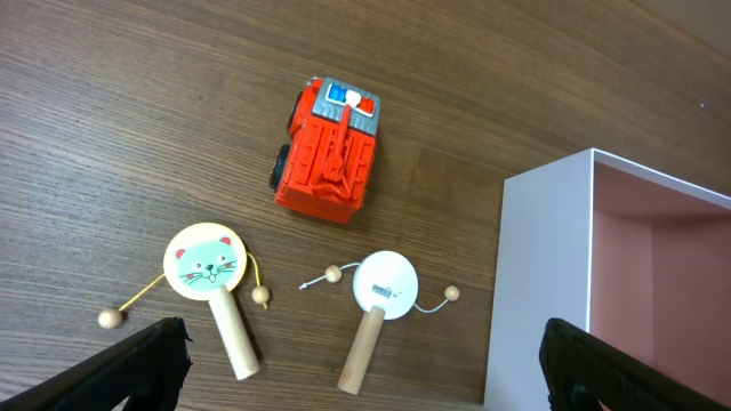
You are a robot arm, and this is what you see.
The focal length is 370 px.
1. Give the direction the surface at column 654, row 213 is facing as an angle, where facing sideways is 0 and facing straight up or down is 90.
1 degree.
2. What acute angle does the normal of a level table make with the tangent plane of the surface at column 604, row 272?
89 degrees.
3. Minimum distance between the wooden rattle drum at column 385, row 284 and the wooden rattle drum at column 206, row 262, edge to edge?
5 centimeters.
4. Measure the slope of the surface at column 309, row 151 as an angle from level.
7 degrees.
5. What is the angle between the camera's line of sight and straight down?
21 degrees.
